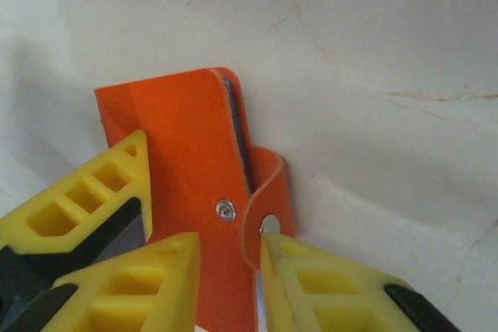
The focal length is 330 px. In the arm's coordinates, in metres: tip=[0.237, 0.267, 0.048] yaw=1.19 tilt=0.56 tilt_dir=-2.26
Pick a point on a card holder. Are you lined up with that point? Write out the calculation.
Card holder: pixel (185, 138)
Going straight down, the gripper lands at: (243, 233)
Gap right in the image ≈ -0.032 m
Gap up in the image ≈ 0.020 m
Image right, in the arm's axes = (cos(yaw), sin(yaw)) = (cos(1.19), sin(1.19)) = (0.372, 0.928)
Image up, in the arm's axes = (-sin(yaw), cos(yaw)) = (-0.928, 0.372)
Move = gap right × image right + gap up × image up = -0.032 × (0.372, 0.928) + 0.020 × (-0.928, 0.372) = (-0.030, -0.022) m
Target = tip + move = (0.237, 0.267) + (-0.030, -0.022) = (0.207, 0.245) m
Length of the move = √((-0.030)² + (-0.022)²) = 0.037 m
Lined up (within 0.02 m)? 0.037 ≥ 0.02, so no
